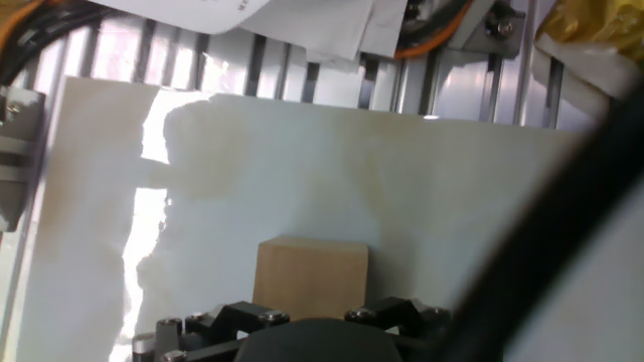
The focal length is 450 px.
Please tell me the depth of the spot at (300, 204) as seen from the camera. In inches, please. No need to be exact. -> Around 12 in.
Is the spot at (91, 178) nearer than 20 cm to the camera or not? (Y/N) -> N
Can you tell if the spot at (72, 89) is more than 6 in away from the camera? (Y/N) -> Y
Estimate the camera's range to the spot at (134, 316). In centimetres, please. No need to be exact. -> 31 cm or so.
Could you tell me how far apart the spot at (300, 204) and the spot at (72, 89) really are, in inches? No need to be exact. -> About 7 in, straight-line.
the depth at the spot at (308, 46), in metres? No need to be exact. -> I'd estimate 0.30 m.
